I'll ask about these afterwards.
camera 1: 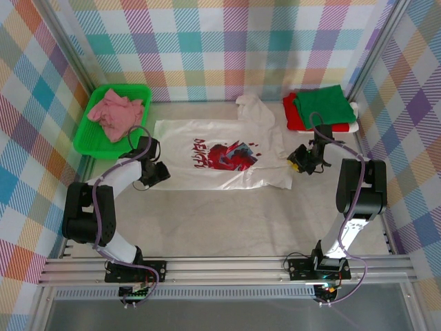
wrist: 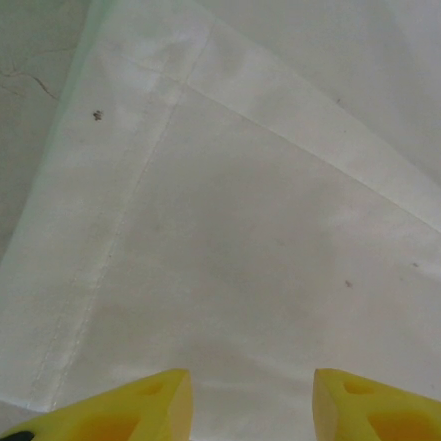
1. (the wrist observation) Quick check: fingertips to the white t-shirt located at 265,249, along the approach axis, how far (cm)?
about 4.0 centimetres
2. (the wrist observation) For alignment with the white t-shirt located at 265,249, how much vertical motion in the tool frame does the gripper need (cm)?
up by 1.7 centimetres
